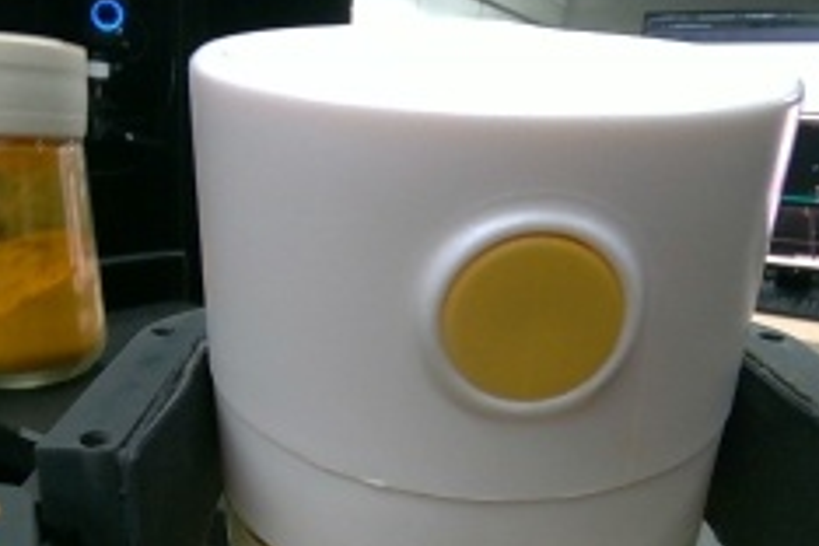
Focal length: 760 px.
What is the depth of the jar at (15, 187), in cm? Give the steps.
True size ≈ 12.4 cm
Edges: (10, 37), (23, 387)
Apparent size = √((23 - 10)² + (387 - 37)²) = 350 px
Distance = focal length · true size / apparent size = 760 · 12.4 / 350 = 26.9 cm
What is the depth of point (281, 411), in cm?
7.1
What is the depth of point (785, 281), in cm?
170.6
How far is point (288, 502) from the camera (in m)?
0.075
